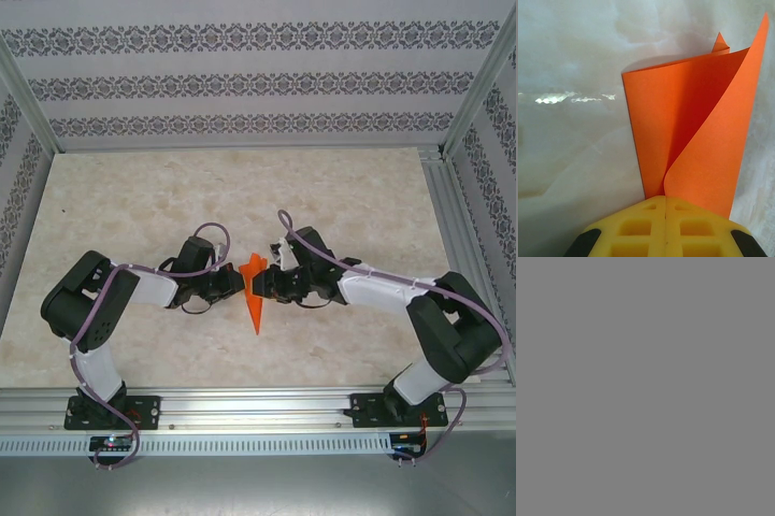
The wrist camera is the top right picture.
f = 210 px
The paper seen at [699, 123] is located 0.04 meters from the end effector's fingertips.
